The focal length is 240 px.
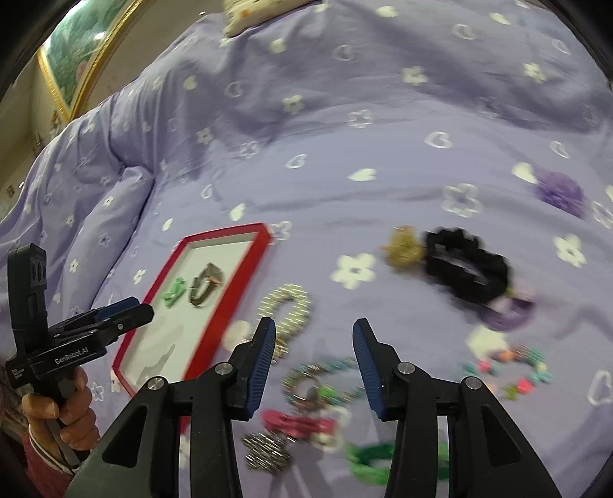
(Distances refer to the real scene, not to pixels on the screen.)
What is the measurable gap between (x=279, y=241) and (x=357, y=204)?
113 millimetres

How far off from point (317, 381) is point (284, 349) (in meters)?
0.044

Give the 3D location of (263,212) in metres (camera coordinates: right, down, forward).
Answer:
(-0.079, -0.082, 0.376)

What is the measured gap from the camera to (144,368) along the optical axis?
0.259 metres

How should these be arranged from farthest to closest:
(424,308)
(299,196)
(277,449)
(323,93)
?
(323,93), (299,196), (424,308), (277,449)

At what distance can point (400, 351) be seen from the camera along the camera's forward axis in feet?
0.543

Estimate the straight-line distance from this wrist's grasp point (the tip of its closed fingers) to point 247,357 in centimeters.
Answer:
5.2

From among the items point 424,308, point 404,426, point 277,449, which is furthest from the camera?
point 424,308

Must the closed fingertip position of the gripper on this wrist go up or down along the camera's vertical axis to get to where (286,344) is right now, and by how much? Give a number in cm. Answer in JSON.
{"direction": "down", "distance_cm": 3.9}

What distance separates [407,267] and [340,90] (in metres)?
0.369

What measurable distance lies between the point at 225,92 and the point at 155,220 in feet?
1.319

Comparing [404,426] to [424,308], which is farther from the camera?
[424,308]

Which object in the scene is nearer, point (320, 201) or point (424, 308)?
point (424, 308)

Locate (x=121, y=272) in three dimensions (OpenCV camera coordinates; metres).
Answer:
(-0.527, 0.027, 0.498)

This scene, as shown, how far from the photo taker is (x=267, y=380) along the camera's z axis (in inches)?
7.49

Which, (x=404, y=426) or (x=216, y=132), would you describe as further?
(x=216, y=132)

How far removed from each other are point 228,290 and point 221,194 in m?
0.291

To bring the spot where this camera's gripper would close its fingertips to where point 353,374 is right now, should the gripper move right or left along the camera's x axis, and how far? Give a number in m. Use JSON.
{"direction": "right", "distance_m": 0.032}

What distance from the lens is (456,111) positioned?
283 mm

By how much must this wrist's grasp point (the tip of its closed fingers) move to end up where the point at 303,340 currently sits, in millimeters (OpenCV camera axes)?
(-8, 34, 76)

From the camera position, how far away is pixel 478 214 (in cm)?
20.2

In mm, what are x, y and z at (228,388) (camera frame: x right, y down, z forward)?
(-29, 43, 69)

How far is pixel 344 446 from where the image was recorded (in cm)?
13.0

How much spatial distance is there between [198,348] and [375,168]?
317mm

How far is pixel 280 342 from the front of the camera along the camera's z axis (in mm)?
210

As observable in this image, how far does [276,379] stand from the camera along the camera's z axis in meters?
0.188

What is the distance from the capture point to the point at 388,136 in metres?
0.331
